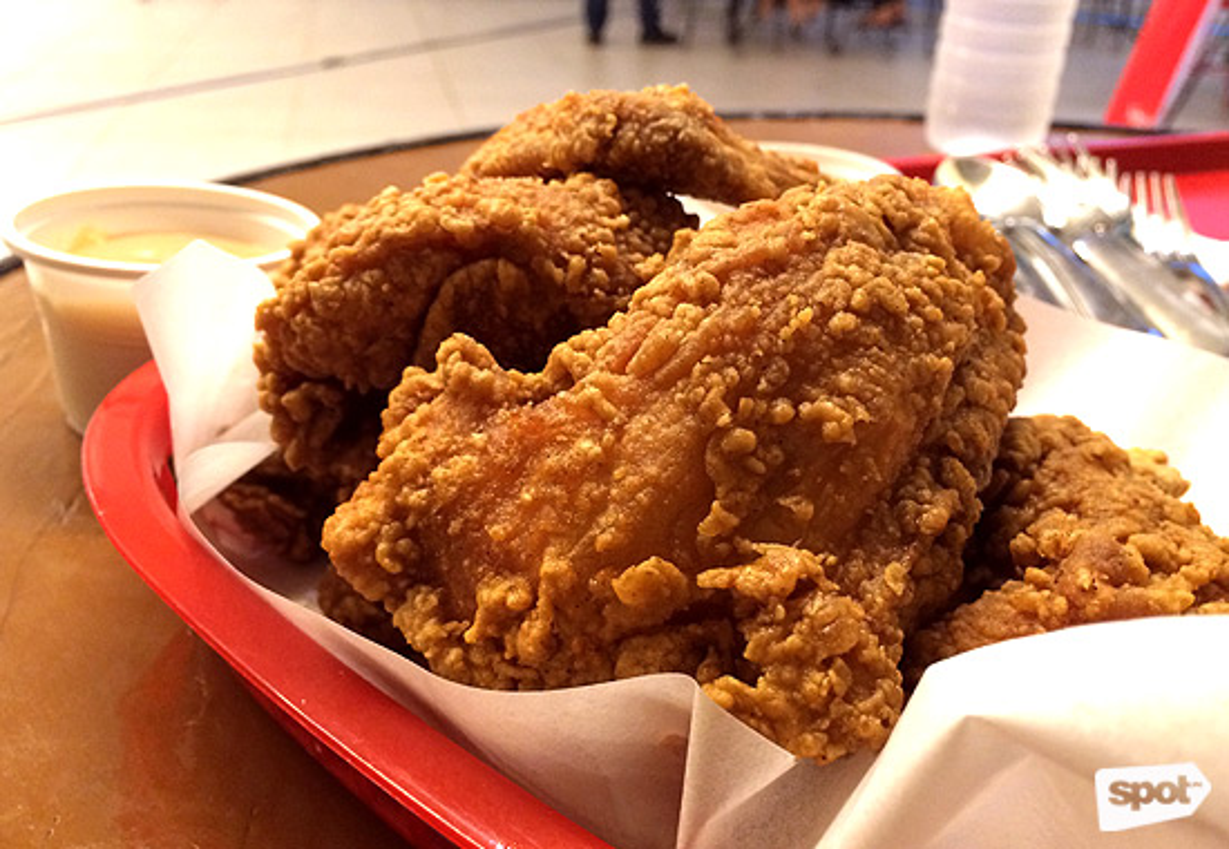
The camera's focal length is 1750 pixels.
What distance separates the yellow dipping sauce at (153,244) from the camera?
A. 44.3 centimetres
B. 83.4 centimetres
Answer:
A. 44.3 centimetres
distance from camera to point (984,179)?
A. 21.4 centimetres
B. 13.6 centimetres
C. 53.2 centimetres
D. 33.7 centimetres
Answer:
C. 53.2 centimetres
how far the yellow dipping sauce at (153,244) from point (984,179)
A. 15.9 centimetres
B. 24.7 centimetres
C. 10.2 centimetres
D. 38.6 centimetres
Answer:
B. 24.7 centimetres
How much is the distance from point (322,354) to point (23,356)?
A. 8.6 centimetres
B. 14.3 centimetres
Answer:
B. 14.3 centimetres
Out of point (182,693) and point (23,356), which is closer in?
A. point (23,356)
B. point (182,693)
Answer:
B. point (182,693)
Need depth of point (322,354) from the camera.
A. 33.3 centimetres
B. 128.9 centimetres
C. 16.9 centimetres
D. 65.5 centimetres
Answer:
A. 33.3 centimetres
